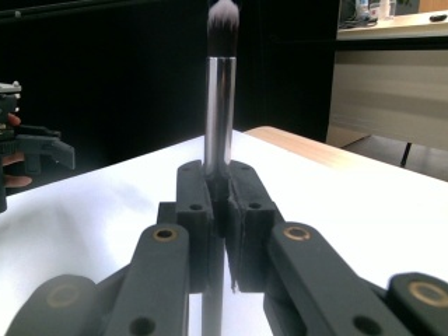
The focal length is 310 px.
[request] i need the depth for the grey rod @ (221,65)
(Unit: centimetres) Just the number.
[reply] 8.2
